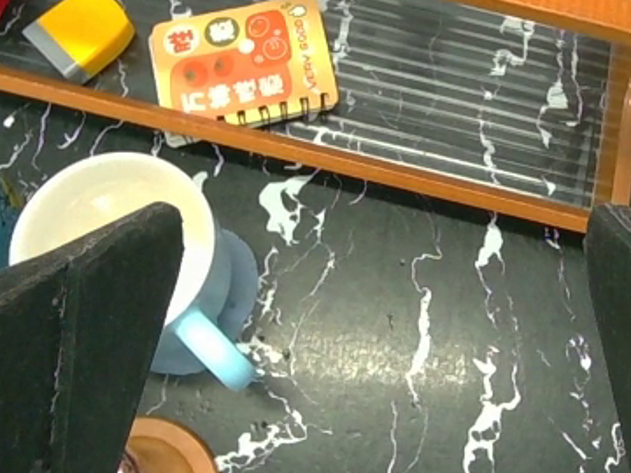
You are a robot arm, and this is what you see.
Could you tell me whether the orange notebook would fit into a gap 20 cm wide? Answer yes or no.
yes
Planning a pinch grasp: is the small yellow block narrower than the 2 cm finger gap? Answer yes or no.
no
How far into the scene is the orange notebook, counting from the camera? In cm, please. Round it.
42 cm
